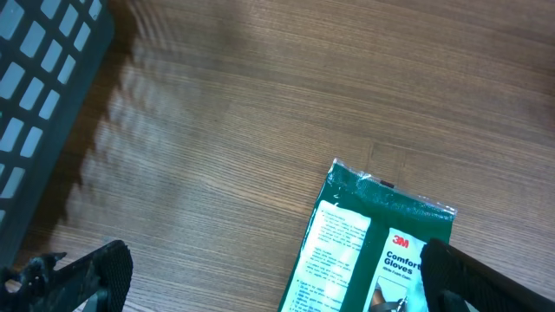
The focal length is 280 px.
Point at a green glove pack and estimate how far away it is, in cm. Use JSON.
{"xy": [375, 224], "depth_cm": 27.4}
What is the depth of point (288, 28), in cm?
33.9
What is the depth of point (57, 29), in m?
0.235
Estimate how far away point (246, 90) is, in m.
0.317
